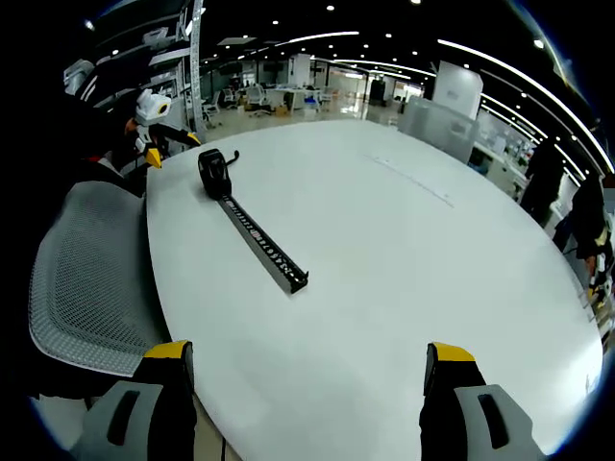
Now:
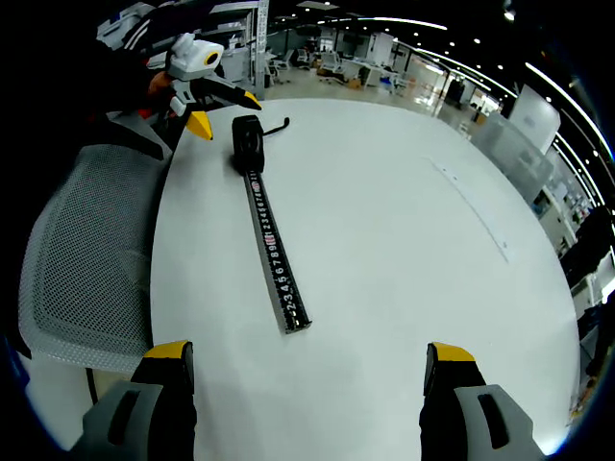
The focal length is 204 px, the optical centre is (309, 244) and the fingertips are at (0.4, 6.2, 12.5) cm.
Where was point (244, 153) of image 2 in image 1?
[215, 179]
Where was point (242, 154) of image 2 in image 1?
[213, 181]
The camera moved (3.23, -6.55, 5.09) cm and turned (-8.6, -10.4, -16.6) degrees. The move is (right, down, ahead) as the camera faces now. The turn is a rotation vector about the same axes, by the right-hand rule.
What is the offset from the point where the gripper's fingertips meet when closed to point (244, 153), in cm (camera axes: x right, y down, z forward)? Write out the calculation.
Same point in image 1: (215, 179)
Lens distortion: too large to triangulate
Estimated depth ~ 27.2 cm
Right of the camera ~ -9.7 cm
Down from the camera ~ -13.7 cm
Offset = (right, down, depth) - fingertips = (-9.7, -13.7, 27.2) - (0.4, 6.2, 12.5) = (-10.1, -19.9, 14.7) cm
Would the fingertips close on that exact spot? no
